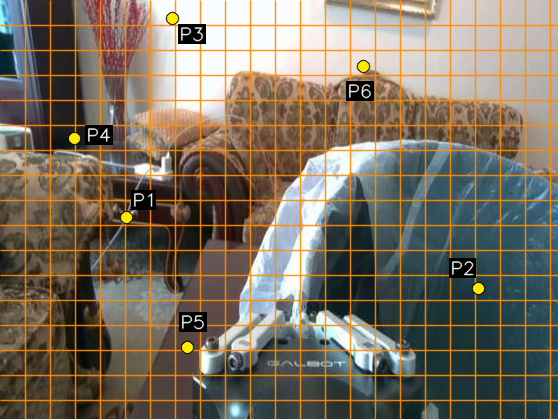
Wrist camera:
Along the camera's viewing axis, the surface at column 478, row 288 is 0.251 meters out.
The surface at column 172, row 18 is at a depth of 2.069 meters.
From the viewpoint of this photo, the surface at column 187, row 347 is 0.592 meters away.
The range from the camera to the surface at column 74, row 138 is 2.118 meters.
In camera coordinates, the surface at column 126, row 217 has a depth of 1.511 meters.
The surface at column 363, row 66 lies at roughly 2.150 meters from the camera.
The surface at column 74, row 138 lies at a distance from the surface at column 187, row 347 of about 2.150 meters.
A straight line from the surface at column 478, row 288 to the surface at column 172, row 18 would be 2.353 meters long.
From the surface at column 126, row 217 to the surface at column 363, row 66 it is 1.801 meters.
